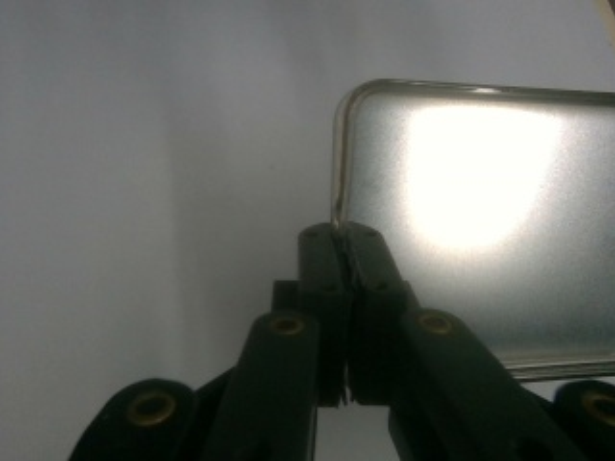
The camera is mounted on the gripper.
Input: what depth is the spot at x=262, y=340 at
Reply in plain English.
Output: Roughly 6.4 centimetres.
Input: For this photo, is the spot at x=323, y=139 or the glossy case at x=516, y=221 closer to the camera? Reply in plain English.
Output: Closer: the glossy case at x=516, y=221
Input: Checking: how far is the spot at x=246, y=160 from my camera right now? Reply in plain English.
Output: Estimated at 17.9 centimetres.
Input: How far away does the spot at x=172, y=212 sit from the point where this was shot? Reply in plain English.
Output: About 15.7 centimetres from the camera.
